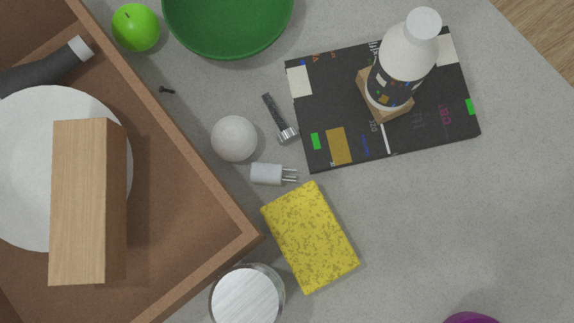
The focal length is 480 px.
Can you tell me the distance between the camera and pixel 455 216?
58.8 centimetres

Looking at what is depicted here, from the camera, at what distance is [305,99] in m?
0.600

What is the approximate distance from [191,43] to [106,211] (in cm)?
24.4

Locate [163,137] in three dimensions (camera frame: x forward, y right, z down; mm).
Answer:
(612, -158, -31)

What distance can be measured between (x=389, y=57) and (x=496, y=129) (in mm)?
242

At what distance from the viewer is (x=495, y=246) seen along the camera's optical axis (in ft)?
1.904

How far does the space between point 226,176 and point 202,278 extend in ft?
0.556

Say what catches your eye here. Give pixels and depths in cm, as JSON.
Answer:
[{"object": "block", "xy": [88, 202], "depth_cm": 49.8}, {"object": "sponge", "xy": [309, 237], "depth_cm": 55.2}, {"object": "bolt", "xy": [280, 122], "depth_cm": 59.6}, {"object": "can", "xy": [247, 295], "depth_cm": 46.9}]

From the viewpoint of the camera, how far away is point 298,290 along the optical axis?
0.575 metres

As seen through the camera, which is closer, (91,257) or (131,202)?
(91,257)

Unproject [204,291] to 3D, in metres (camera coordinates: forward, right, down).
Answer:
(0.577, -0.100, 0.157)

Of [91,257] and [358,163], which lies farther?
[358,163]

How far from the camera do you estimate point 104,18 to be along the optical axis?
64.9 cm

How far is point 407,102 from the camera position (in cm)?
56.1

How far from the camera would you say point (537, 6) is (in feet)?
5.014

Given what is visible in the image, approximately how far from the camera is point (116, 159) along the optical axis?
1.741 feet

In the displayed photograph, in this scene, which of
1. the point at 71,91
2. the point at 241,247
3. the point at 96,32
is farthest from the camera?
the point at 71,91

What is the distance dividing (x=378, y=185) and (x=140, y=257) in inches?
12.02
